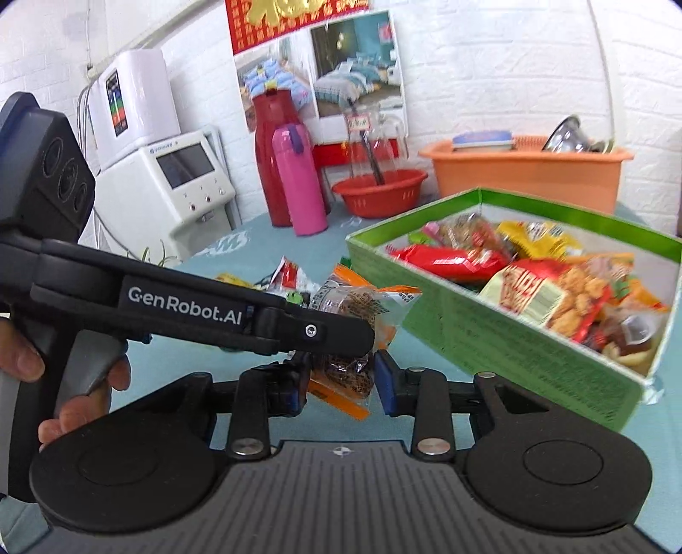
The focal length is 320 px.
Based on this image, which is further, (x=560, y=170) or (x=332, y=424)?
(x=560, y=170)

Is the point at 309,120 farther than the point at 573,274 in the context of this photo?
Yes

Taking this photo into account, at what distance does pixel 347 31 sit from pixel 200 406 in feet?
2.272

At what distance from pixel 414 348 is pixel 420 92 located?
53.2cm

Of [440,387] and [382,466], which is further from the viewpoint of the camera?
[440,387]

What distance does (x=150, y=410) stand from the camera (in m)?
0.065

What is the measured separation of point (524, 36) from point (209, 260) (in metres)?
0.763

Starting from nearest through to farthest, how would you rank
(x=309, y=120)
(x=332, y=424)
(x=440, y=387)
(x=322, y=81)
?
1. (x=440, y=387)
2. (x=332, y=424)
3. (x=322, y=81)
4. (x=309, y=120)

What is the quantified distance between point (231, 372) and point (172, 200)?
53.9 cm

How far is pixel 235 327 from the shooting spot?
75 mm

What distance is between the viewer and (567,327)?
0.148 m

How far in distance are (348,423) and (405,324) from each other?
102 mm

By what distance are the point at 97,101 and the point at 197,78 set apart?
1.021ft

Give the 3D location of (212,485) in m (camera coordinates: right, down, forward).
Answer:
(-0.023, 0.037, 0.044)

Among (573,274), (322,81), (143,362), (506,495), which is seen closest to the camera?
(506,495)

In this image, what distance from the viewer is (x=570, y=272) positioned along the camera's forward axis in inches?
6.60

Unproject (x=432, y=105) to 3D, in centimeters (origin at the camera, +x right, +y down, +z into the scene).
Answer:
(17.7, -34.6, 55.3)

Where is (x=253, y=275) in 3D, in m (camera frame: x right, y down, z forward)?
(-0.133, -0.003, 0.454)

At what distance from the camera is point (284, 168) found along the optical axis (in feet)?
1.671

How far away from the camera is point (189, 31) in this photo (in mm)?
616

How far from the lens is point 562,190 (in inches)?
12.68

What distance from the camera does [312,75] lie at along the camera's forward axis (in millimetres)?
584

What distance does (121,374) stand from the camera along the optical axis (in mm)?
104
